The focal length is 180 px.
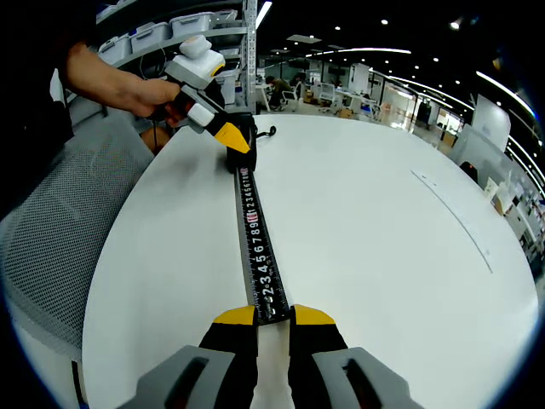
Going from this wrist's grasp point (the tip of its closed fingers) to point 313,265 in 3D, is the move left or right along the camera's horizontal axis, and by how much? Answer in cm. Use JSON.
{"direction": "right", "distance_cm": 3.1}

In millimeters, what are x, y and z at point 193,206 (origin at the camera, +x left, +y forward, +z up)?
(99, 204, 13)

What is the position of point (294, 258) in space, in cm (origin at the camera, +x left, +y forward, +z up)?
(-1.8, 15.9, -3.7)

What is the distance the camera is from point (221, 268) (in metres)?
0.148

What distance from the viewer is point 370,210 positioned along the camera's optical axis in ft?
0.696

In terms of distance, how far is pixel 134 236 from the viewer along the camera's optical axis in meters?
0.163

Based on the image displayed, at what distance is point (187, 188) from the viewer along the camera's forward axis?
230 mm

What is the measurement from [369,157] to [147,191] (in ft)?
1.407

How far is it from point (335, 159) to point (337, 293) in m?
0.254

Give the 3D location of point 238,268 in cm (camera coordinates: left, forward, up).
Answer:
(3.1, 14.9, -4.4)

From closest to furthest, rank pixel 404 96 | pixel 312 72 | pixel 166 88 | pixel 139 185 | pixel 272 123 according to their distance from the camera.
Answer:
pixel 166 88
pixel 139 185
pixel 272 123
pixel 404 96
pixel 312 72

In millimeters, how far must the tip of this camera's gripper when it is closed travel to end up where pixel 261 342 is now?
36

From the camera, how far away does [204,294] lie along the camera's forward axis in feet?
0.424

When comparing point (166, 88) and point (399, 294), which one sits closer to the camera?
point (399, 294)

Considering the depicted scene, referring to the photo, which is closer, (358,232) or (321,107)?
(358,232)

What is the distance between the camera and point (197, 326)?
10.9 cm

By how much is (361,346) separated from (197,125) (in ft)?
1.014

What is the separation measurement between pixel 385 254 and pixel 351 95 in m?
4.554

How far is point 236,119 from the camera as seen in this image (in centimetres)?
22.9

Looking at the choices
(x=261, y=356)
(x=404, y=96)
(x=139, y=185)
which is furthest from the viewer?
(x=404, y=96)

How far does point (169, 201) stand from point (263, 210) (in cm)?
12.7

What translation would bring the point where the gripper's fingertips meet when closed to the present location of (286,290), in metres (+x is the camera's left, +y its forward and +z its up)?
(-0.005, 0.011, 0.003)

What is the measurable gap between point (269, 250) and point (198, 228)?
0.083m

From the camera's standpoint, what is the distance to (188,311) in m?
0.116

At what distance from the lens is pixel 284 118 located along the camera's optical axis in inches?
20.56

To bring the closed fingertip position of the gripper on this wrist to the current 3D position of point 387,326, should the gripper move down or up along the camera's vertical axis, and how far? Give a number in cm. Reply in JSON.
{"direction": "down", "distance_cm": 3.0}

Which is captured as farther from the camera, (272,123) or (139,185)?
(272,123)
